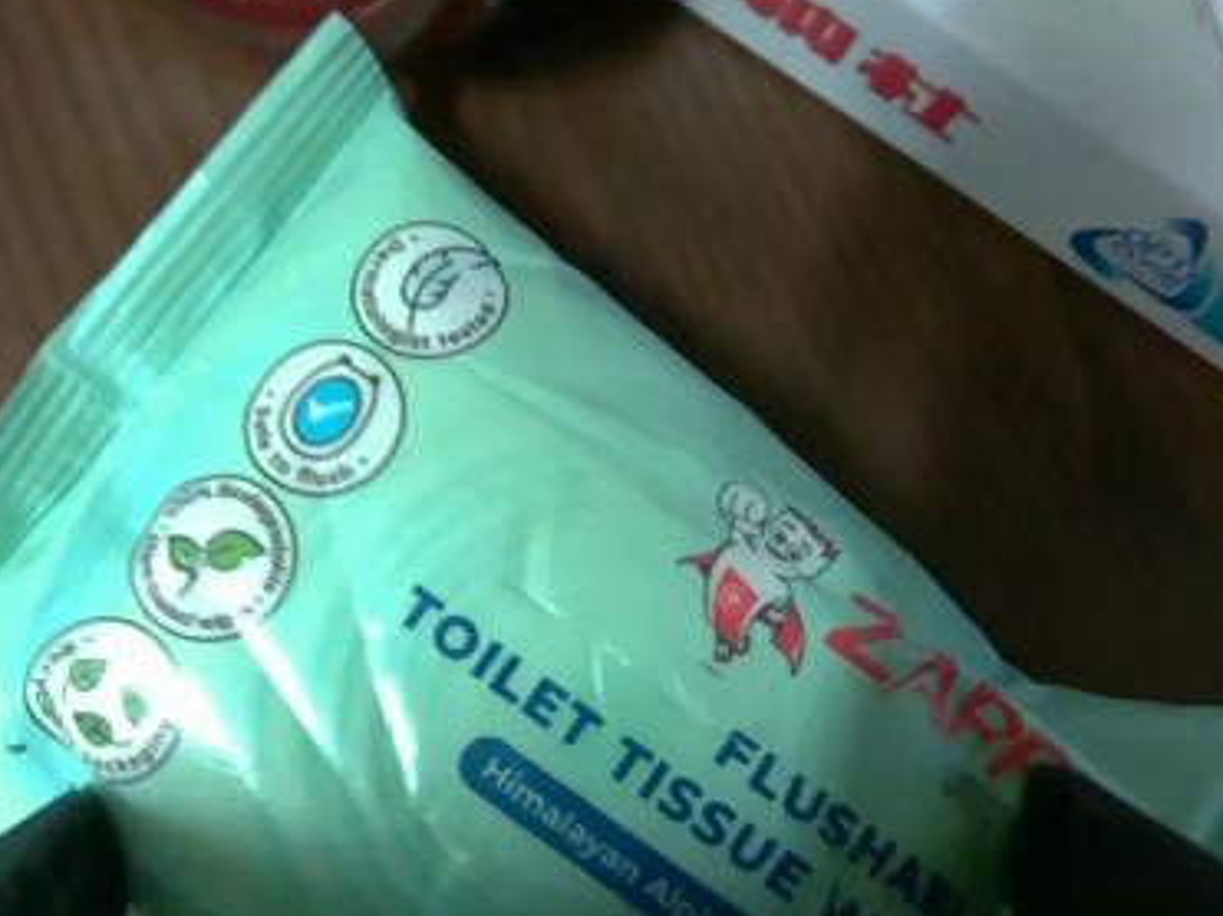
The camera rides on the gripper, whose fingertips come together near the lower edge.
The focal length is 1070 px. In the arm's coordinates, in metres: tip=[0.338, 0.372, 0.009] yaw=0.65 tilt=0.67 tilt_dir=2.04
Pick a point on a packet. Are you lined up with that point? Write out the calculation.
Packet: pixel (558, 743)
Spot straight below the gripper: (541, 882)
Gap right in the image ~ 0.000 m
Gap up in the image ~ 0.012 m
Image right, in the arm's axes = (cos(yaw), sin(yaw)) = (cos(0.65), sin(0.65)) = (0.796, 0.605)
Image up, in the arm's axes = (-sin(yaw), cos(yaw)) = (-0.605, 0.796)
Move = gap right * image right + gap up * image up = 0.000 * (0.796, 0.605) + 0.012 * (-0.605, 0.796) = (-0.007, 0.010) m
Goal = tip + move = (0.338, 0.372) + (-0.007, 0.010) = (0.331, 0.382) m
Distance to move = sqrt((-0.007)**2 + 0.010**2) = 0.012 m
Lined up (within 0.02 m)? 0.012 < 0.02, so yes
